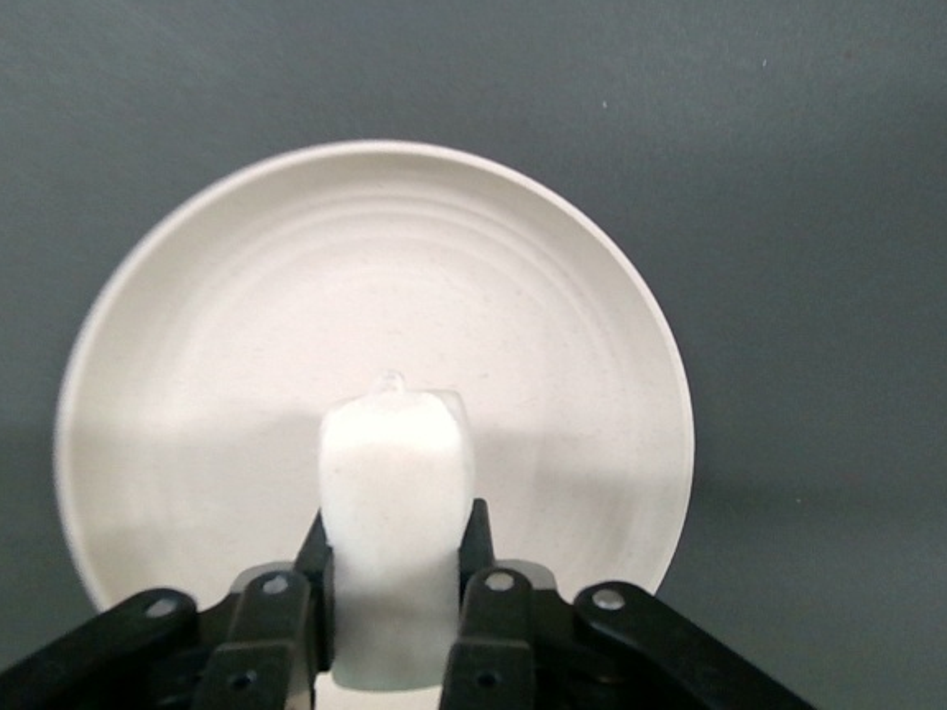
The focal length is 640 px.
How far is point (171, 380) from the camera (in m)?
0.21
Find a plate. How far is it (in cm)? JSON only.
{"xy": [332, 265], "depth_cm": 21.3}
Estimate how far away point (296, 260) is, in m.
0.21
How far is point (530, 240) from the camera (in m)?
0.21
